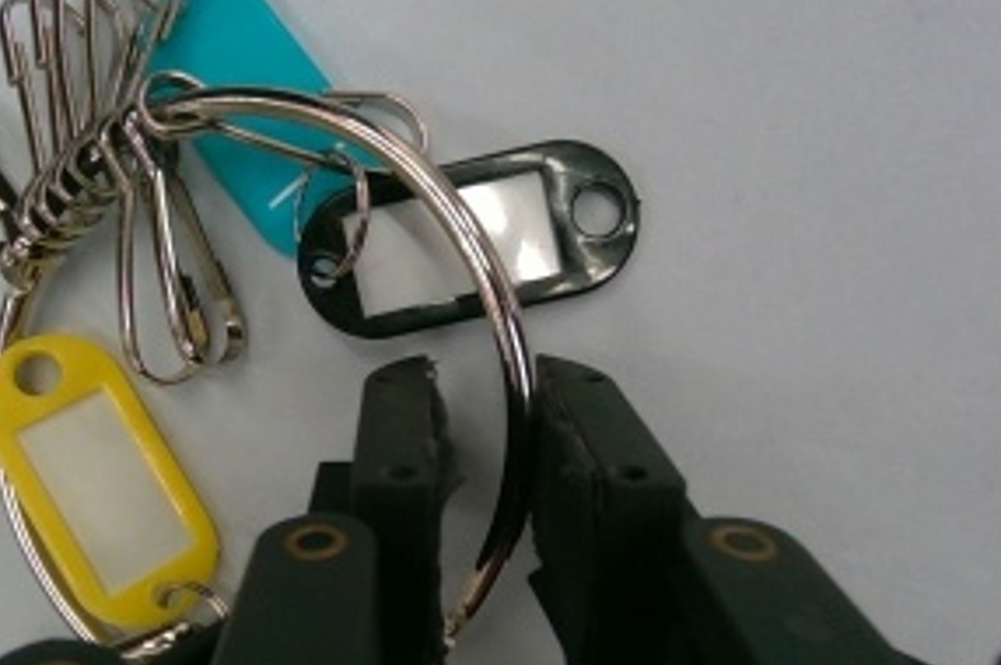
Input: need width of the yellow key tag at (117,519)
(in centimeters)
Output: Approximately 2.2cm.
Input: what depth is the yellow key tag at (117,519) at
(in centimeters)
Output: Roughly 11.5cm from the viewpoint.
